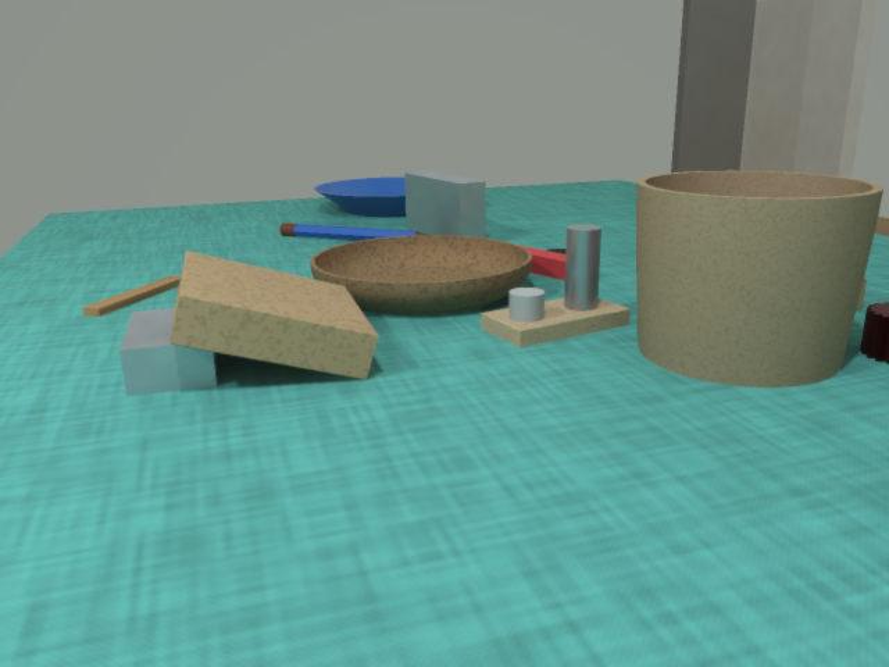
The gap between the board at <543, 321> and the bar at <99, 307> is 20.7 cm.
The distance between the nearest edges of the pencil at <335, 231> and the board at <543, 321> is 19.2 cm.
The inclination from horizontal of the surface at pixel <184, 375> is 90°.
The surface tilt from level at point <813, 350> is 85°.
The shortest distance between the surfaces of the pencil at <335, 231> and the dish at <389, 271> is 6.8 cm.
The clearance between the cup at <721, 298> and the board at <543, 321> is 1.4 cm.
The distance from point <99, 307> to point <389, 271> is 17.4 cm.
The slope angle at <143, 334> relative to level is 0°.
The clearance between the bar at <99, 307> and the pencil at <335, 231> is 15.3 cm.
